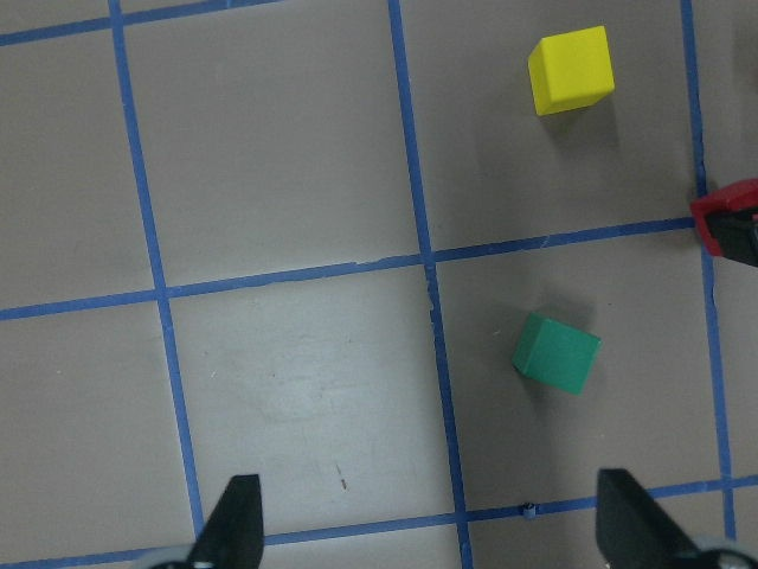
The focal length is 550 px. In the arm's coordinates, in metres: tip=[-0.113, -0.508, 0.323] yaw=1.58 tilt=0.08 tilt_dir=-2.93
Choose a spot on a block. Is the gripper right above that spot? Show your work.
Block: at (570, 64)
Going straight down, the gripper lands at: (405, 339)
Offset right in the image ~ 0.129 m
Offset up in the image ~ 0.217 m
Image right, in the arm's axes = (cos(yaw), sin(yaw)) = (cos(1.58), sin(1.58)) = (-0.009, 1.000)
Image up, in the arm's axes = (-sin(yaw), cos(yaw)) = (-1.000, -0.009)
Move = offset right * image right + offset up * image up = 0.129 * (-0.009, 1.000) + 0.217 * (-1.000, -0.009) = (-0.218, 0.127) m
Goal = tip + move = (-0.113, -0.508) + (-0.218, 0.127) = (-0.331, -0.381) m
Length of the move = sqrt((-0.218)**2 + 0.127**2) = 0.252 m
Lined up (within 0.02 m)? 0.252 >= 0.02, so no
